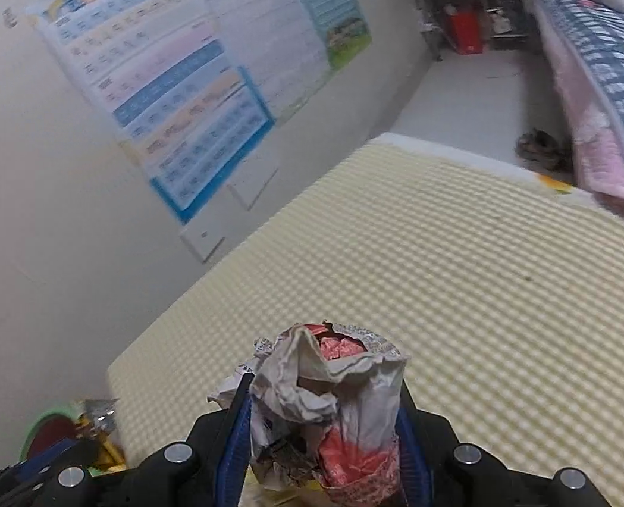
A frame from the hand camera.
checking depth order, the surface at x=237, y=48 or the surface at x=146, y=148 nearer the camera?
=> Looks like the surface at x=146, y=148.
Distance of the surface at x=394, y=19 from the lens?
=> It's about 155.5cm away.
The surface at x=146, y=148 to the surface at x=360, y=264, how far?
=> The distance is about 52.7cm.
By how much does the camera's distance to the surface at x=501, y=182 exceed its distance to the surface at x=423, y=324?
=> The surface at x=501, y=182 is 8.1cm farther back.
